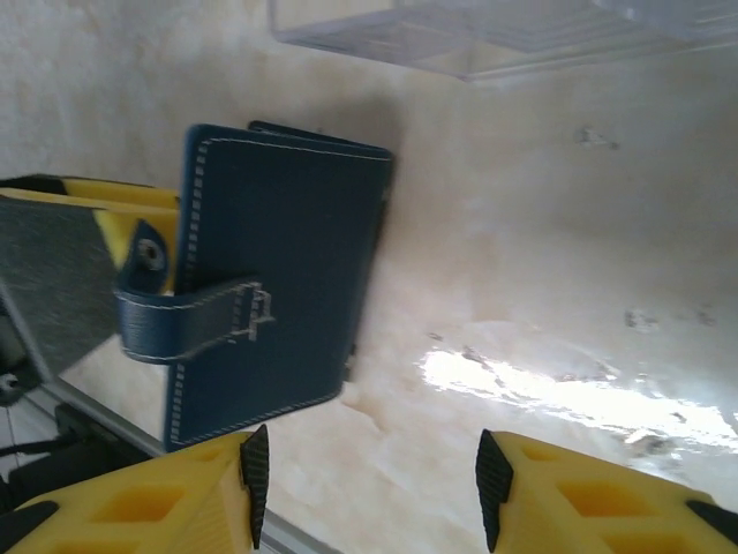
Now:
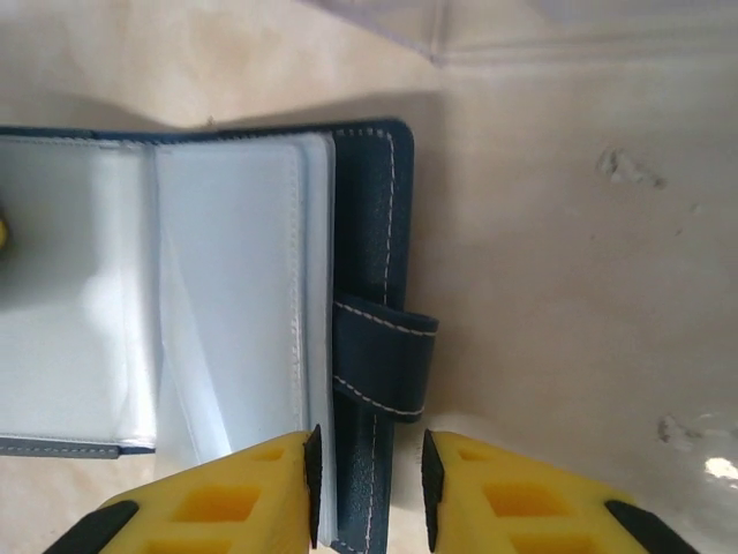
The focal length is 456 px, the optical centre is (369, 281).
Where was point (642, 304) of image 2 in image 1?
[610, 231]
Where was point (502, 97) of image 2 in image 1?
[509, 97]
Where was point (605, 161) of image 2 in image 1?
[578, 134]
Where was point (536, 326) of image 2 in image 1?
[540, 253]
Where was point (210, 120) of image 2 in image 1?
[319, 130]
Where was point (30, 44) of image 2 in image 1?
[201, 90]
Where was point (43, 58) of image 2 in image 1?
[208, 98]
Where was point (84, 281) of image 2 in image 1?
hidden
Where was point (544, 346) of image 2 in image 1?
[546, 267]
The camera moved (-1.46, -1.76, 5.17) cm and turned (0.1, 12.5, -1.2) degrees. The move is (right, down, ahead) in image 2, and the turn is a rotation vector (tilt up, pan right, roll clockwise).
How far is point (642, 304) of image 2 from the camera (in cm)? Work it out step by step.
Match in image 1: (610, 231)
Lens distortion: small
With the camera's turn undone = (610, 231) rotated by (-0.1, -12.5, 1.2) degrees = (495, 240)
Disparity in x = 495 − 642 = -147 px
Pixels from centre = 495 − 369 = 126 px
Depth = (focal length × move right − pixels from centre × move ahead) ÷ disparity = (456 × (-1.46) − 126 × 5.17) ÷ (-147) = (-665.76 − 651.42) ÷ (-147) = -1317.18 ÷ (-147) = 9.0 cm
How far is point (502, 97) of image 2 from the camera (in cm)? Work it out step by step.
Match in image 1: (509, 97)
Lens distortion: small
With the camera's turn undone = (509, 97) rotated by (-0.1, -12.5, 1.2) degrees = (409, 107)
Disparity in x = 409 − 502 = -93 px
Pixels from centre = 409 − 369 = 40 px
Depth = (focal length × move right − pixels from centre × move ahead) ÷ disparity = (456 × (-1.46) − 40 × 5.17) ÷ (-93) = (-665.76 − 206.8) ÷ (-93) = -872.56 ÷ (-93) = 9.4 cm
